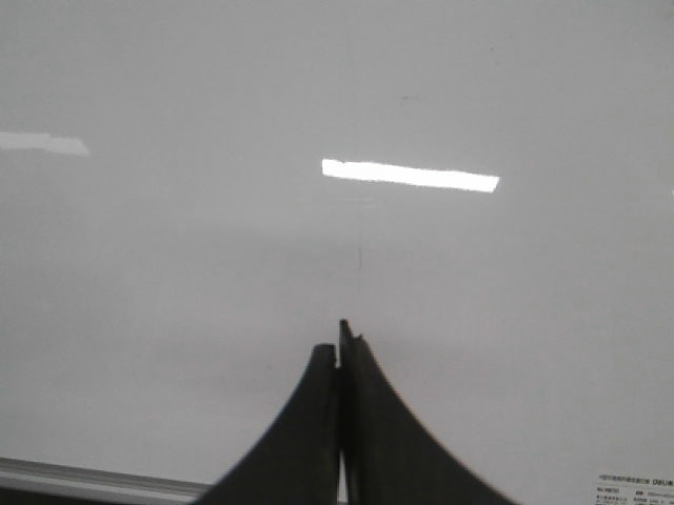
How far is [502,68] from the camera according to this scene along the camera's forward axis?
0.300m

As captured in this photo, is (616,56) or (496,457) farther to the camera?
(496,457)

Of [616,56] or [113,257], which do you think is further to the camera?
[113,257]

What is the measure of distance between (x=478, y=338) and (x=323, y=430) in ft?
0.829

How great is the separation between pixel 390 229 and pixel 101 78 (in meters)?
0.197

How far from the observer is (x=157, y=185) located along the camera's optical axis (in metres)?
0.319

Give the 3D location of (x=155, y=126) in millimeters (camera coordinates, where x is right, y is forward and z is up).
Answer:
(-108, 316, 69)

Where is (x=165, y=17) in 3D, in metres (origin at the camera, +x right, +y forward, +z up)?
(-0.100, 0.311, 0.132)

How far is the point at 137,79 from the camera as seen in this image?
0.315 m

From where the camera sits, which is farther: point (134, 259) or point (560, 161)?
point (134, 259)

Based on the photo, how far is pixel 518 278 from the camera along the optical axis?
1.012 ft

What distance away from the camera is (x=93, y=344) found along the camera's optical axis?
32.9cm

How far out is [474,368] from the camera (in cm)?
31.5

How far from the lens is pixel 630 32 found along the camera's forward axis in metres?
0.293

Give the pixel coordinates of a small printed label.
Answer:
(633, 491)

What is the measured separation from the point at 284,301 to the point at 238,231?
0.168ft

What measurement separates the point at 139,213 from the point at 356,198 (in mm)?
134

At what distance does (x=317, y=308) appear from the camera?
0.318m
